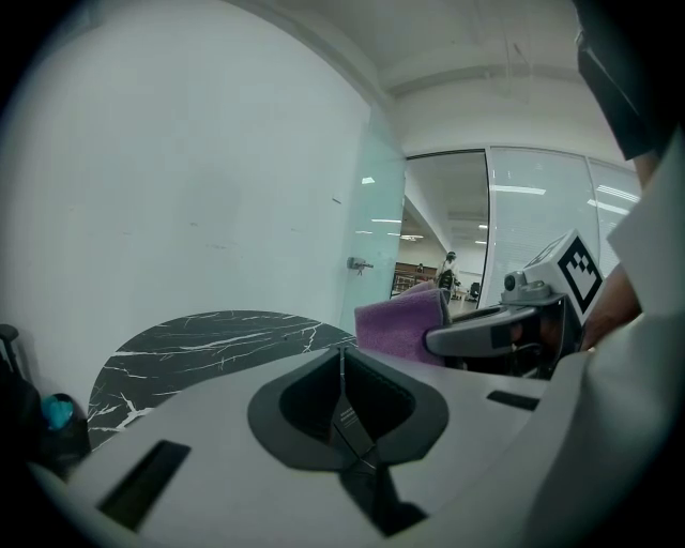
distance camera to the table located at (203, 344) = 14.7 in
the handle located at (361, 262) camera range = 41.1 in
front-most of pixel (223, 335), pixel (292, 384) = pixel (292, 384)
pixel (255, 371) distance from the table located at (203, 344) = 19.9 in
